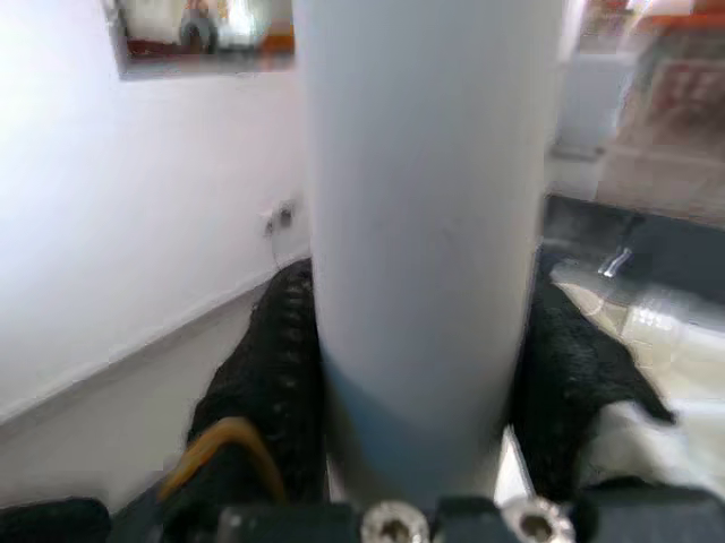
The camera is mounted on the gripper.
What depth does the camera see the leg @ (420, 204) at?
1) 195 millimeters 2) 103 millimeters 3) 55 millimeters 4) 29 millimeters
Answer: 3
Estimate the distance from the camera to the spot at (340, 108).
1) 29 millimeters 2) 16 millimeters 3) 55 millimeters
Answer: 3
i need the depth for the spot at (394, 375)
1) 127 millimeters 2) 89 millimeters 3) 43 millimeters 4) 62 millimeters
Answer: 4
